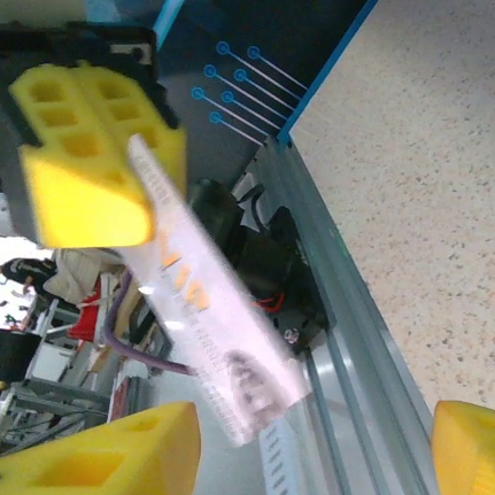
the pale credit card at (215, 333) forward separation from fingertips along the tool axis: 35 mm.
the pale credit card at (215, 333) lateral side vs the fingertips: Left.
